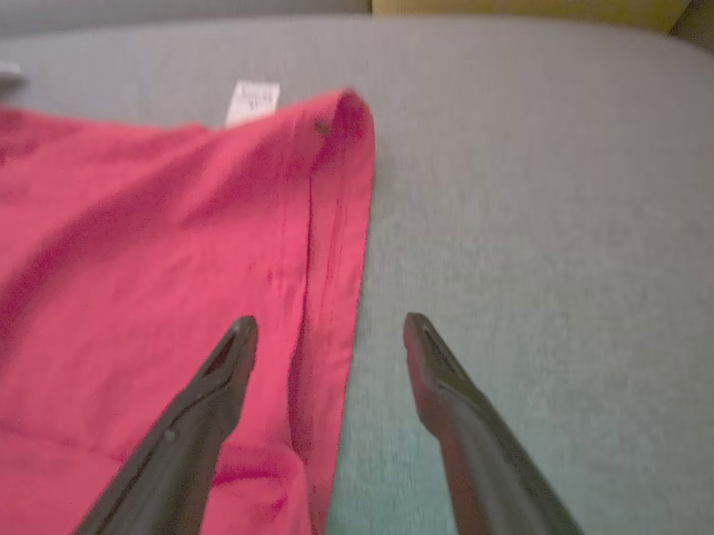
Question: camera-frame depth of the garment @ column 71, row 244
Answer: About 16.2 cm

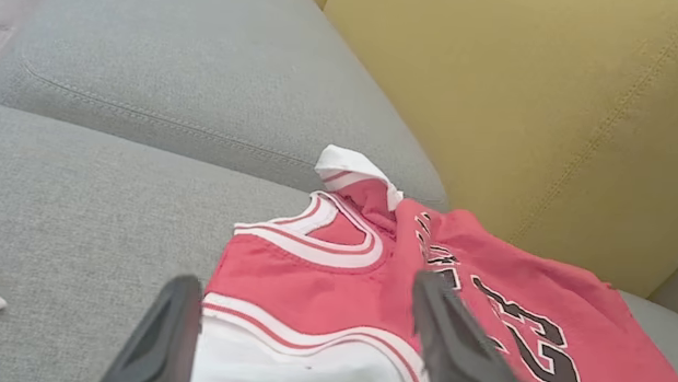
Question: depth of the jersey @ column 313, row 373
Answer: About 20.8 cm

